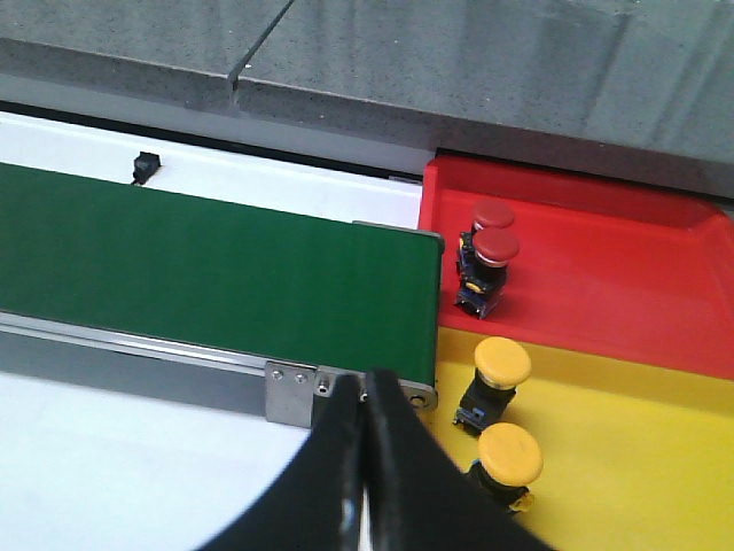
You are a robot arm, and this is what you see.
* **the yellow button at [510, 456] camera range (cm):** 32.6
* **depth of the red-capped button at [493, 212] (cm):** 49.3
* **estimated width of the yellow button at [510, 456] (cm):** 3.5
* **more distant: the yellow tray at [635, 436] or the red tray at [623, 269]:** red tray
